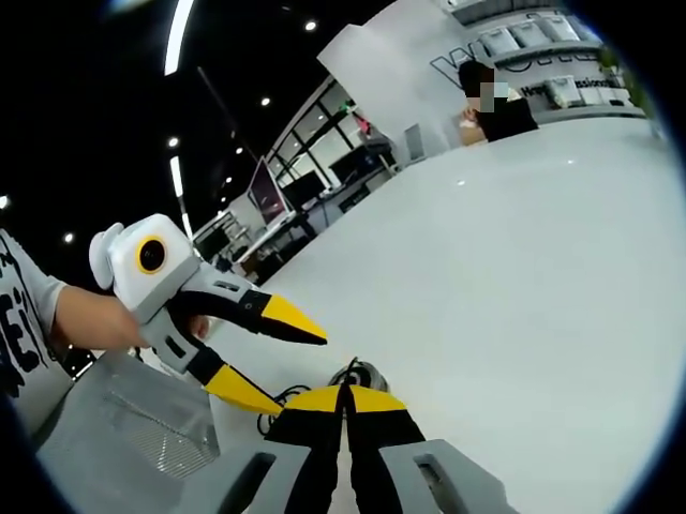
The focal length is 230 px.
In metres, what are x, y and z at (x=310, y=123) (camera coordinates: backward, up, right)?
(-3.259, 2.587, -0.601)

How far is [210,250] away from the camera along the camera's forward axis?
3.000 meters

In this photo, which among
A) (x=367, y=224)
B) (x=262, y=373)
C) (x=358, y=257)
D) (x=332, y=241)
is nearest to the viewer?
(x=262, y=373)

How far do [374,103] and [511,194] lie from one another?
7.860ft

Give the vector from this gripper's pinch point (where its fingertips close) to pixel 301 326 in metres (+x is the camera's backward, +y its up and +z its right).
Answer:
(-0.023, 0.026, -0.033)

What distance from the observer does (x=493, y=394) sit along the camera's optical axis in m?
0.093

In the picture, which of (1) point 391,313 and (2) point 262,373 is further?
(2) point 262,373

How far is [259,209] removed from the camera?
958 millimetres

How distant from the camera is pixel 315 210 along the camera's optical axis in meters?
2.080

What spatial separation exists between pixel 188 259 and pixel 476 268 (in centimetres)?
25.5

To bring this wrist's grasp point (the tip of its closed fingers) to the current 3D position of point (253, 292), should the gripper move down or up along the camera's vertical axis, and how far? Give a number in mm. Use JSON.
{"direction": "up", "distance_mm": 47}

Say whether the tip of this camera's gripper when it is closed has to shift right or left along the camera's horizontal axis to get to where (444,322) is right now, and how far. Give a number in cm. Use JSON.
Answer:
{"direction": "right", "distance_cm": 7.4}

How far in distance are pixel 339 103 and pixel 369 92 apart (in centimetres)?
116.4

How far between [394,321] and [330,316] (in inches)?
3.89

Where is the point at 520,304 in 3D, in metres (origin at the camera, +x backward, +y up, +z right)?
(-0.126, -0.023, 0.127)

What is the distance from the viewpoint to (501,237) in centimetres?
19.9

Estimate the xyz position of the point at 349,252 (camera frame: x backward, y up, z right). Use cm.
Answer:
(-43.5, 4.0, 0.9)

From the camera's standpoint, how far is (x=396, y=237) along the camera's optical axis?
36.7cm

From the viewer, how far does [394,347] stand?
17.3cm

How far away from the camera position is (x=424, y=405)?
0.378 ft

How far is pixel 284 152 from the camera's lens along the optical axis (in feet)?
12.829

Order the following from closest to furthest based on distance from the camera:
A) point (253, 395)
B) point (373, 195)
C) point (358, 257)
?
point (253, 395) → point (358, 257) → point (373, 195)

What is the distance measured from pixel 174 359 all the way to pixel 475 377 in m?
0.196

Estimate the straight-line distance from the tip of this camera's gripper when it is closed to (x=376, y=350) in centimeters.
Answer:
6.1

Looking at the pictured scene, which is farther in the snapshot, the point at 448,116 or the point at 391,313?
the point at 448,116

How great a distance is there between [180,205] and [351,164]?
301.9cm
